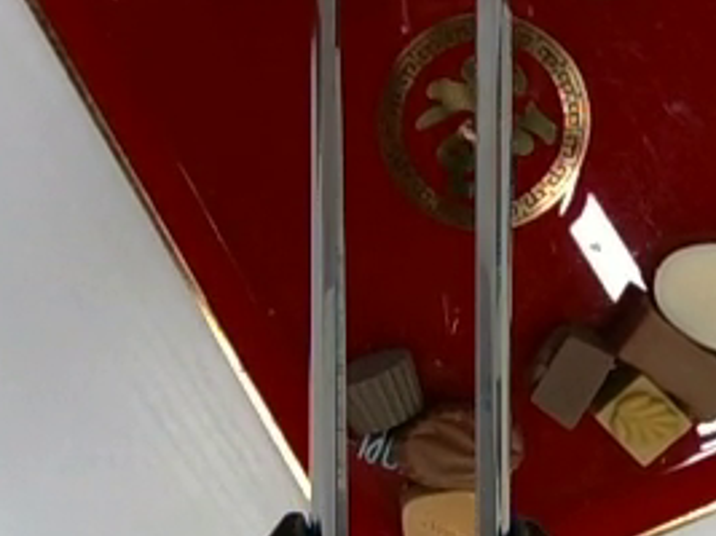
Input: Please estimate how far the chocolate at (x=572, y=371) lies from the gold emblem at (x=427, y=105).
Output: 7.8 centimeters
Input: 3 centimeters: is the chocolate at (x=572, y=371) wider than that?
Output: no
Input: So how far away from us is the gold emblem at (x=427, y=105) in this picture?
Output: 27.3 centimeters
